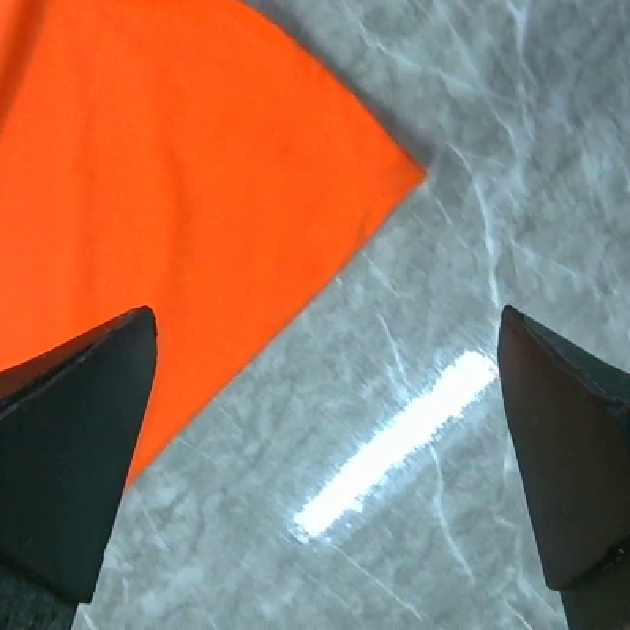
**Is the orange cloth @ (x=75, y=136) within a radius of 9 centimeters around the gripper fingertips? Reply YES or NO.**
NO

